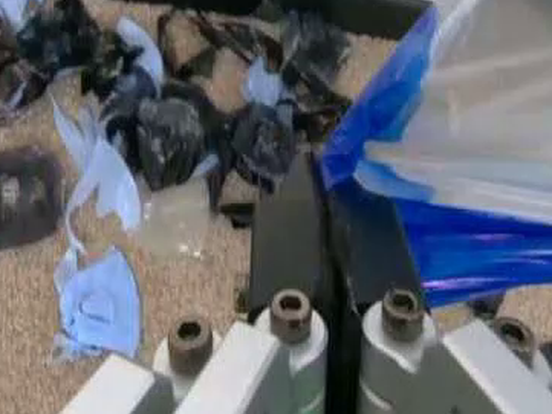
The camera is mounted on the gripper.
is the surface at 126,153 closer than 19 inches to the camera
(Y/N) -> Y
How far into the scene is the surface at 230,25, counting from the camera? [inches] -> The camera is 19.1 inches from the surface at 230,25.
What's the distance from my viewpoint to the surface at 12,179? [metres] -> Roughly 0.356 metres from the viewpoint.
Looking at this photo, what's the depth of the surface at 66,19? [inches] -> Somewhere near 16.1 inches.
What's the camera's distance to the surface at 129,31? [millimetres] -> About 424 millimetres.
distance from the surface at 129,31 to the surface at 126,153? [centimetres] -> Approximately 9.1 centimetres.
